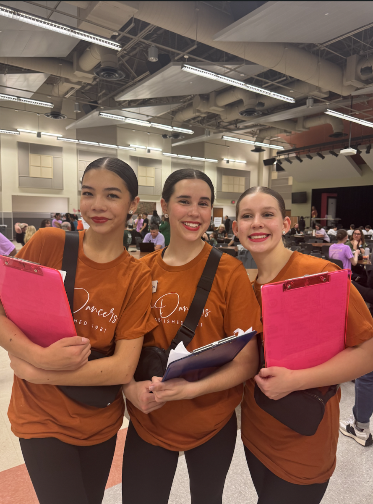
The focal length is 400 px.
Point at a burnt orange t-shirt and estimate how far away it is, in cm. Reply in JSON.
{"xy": [95, 321], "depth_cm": 121.2}
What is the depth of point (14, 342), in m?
1.111
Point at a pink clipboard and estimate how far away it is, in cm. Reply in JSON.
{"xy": [305, 319], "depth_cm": 108.3}
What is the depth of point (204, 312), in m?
1.280
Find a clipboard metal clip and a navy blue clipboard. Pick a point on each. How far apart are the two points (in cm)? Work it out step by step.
Clipboard metal clip: at (306, 282), depth ≈ 106.2 cm
Navy blue clipboard: at (207, 358), depth ≈ 107.6 cm
Offset in the image plane ≈ 33.3 cm
Depth offset = 107.6 - 106.2 = 1.4 cm
Distance = √(offset in the image plane² + depth offset²) = √(33.3² + 1.4²) = 33.3 cm
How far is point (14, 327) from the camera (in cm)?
113.6
